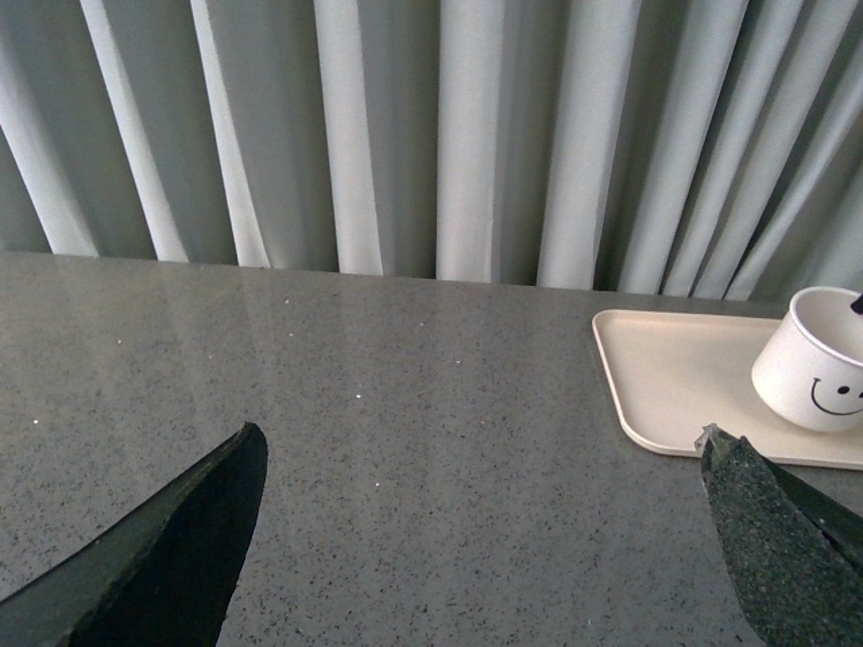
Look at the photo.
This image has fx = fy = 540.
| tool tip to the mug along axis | 10 inches |
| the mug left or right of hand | Right |
